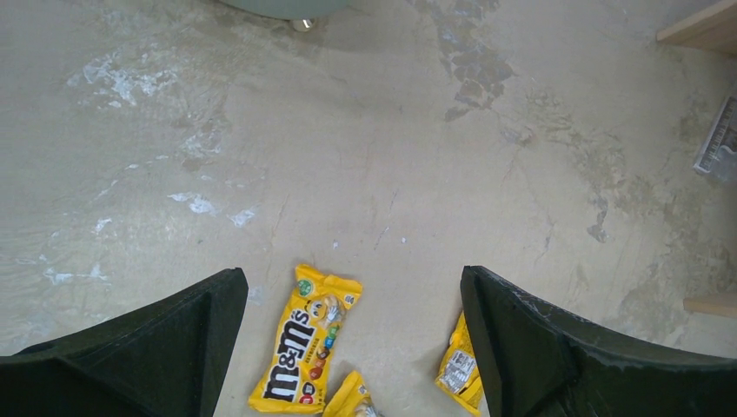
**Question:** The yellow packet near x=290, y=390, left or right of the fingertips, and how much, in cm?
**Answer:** Around 6.3 centimetres to the left.

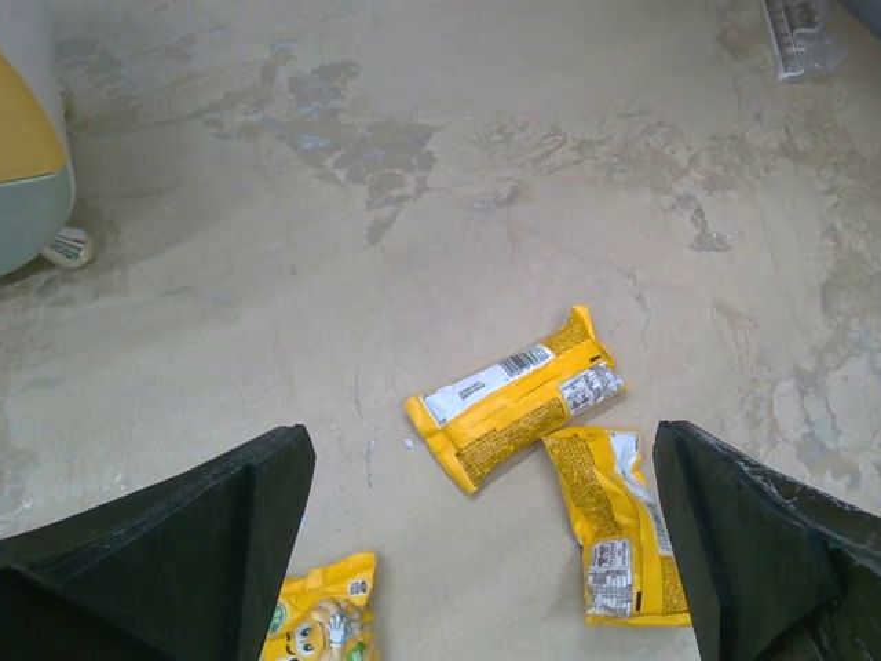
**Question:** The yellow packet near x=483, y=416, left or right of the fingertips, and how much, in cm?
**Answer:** Around 1.0 centimetres to the left.

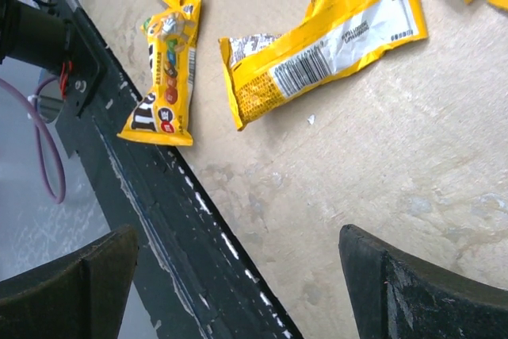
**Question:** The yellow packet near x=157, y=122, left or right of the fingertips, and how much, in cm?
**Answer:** Around 6.5 centimetres to the left.

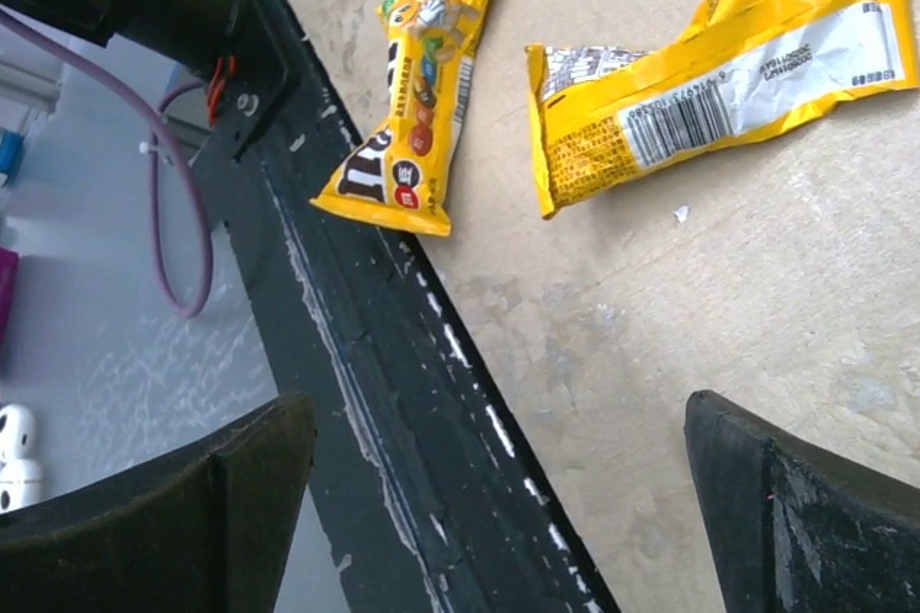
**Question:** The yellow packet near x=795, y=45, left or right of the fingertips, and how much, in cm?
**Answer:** Around 8.4 centimetres to the right.

